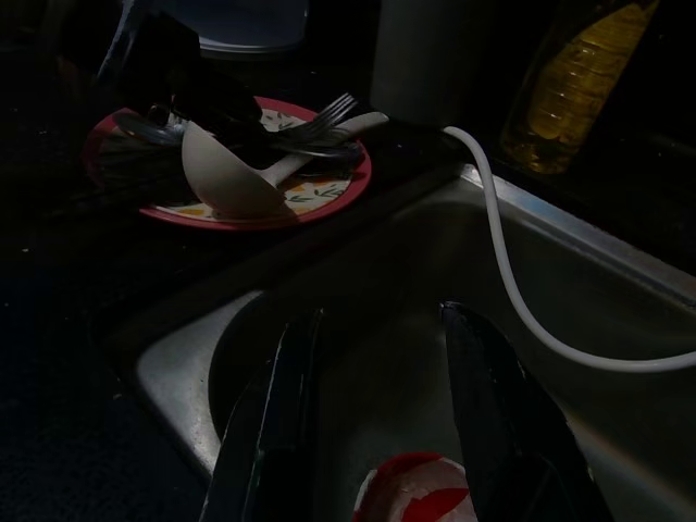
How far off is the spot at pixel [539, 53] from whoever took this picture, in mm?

428 mm

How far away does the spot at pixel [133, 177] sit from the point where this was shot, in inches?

11.3 in

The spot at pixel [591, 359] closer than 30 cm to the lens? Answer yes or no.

no

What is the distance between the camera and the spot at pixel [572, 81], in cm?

41.7 cm

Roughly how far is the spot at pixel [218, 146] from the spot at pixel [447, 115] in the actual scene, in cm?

29.8 cm

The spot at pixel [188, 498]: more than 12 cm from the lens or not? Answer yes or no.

yes

